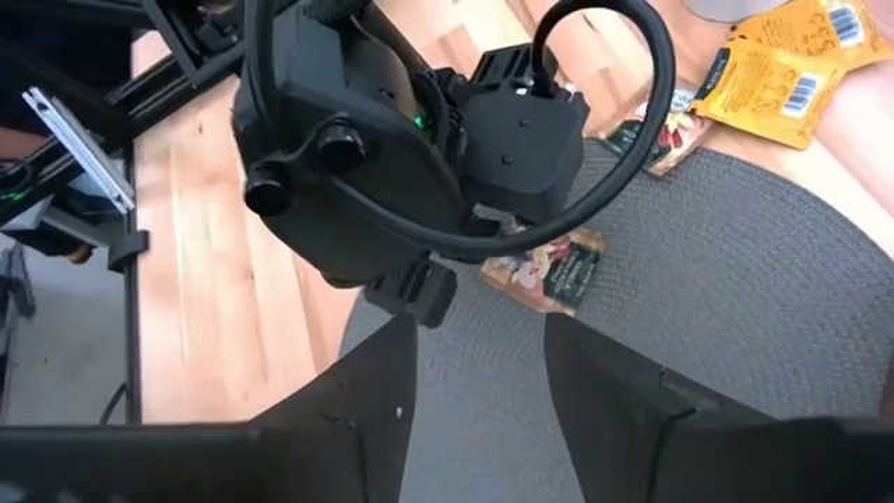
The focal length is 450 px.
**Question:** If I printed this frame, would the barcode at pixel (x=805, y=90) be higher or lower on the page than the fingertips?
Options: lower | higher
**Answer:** higher

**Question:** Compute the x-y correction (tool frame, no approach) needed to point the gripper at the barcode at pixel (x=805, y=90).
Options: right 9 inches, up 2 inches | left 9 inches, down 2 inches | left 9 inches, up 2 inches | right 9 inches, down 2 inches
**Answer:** right 9 inches, up 2 inches

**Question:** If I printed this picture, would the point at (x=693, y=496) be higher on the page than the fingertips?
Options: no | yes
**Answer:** no

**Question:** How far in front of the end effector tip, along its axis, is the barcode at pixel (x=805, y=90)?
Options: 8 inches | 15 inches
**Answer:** 8 inches

